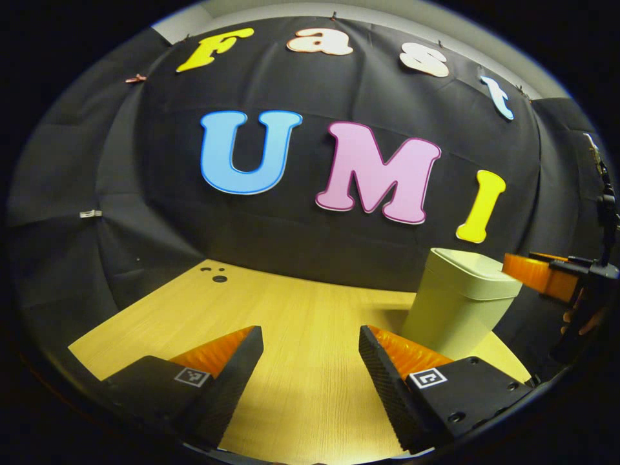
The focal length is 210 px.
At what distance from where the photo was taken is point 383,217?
62.7cm

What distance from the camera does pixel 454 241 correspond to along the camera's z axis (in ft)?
2.018

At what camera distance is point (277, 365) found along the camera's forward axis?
349 mm

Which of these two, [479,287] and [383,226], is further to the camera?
[383,226]

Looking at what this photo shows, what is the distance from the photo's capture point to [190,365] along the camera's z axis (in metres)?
0.075

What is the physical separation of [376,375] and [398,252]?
0.635m

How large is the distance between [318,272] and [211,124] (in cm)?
70.6

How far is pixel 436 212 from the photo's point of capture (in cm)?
59.4

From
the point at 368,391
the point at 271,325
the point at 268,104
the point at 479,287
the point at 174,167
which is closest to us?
the point at 479,287

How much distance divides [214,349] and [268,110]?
2.251 ft

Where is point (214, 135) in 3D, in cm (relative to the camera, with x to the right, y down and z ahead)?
(-31.2, -36.4, 56.3)

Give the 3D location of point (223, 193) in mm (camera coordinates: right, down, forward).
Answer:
(-289, -151, 644)

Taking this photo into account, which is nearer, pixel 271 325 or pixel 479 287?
pixel 479 287

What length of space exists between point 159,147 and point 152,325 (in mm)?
703

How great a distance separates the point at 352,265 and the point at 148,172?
909mm

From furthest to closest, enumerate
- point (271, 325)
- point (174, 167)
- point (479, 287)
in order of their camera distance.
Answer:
1. point (174, 167)
2. point (271, 325)
3. point (479, 287)

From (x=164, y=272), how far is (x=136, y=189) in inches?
16.11

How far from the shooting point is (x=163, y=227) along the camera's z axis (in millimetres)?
684

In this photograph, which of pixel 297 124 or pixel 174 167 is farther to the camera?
pixel 174 167

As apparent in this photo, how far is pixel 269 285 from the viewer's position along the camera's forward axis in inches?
28.02

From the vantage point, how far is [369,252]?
68.3 cm

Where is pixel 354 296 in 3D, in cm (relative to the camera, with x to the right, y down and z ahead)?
(16.4, 26.1, 70.8)

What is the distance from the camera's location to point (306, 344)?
432 millimetres
